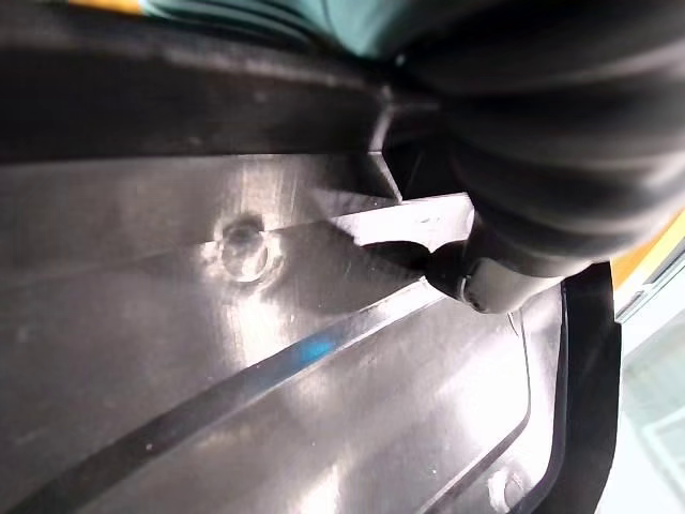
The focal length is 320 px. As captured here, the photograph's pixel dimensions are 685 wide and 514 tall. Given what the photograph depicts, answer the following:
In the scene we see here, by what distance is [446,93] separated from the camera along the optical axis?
4.7cm

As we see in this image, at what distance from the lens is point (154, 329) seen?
0.213ft

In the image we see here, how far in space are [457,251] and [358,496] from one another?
8.0 cm

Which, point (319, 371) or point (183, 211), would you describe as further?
point (319, 371)

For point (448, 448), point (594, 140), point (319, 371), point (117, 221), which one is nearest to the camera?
point (594, 140)

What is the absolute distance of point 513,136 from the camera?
43 millimetres

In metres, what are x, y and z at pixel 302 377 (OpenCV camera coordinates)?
(-0.013, 0.029, 0.084)

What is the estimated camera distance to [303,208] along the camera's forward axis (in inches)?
3.11

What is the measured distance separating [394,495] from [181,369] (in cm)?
8.3

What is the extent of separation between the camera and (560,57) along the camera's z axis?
35 mm

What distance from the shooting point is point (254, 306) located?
0.249ft

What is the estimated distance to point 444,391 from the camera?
120 millimetres

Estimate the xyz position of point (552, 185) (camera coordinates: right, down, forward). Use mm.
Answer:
(27, -11, 43)

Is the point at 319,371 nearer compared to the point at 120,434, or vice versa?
the point at 120,434

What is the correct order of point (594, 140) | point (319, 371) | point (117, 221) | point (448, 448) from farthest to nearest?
point (448, 448) → point (319, 371) → point (117, 221) → point (594, 140)

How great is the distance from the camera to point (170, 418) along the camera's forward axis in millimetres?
68

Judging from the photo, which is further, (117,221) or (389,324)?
(389,324)

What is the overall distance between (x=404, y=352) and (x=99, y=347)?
8.1 centimetres

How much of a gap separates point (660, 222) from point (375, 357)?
0.242ft

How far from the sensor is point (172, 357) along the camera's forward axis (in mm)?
67

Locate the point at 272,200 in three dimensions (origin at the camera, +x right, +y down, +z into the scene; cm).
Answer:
(-1.8, -1.6, 7.5)

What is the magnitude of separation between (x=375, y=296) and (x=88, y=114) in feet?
0.246

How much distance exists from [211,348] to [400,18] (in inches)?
2.75
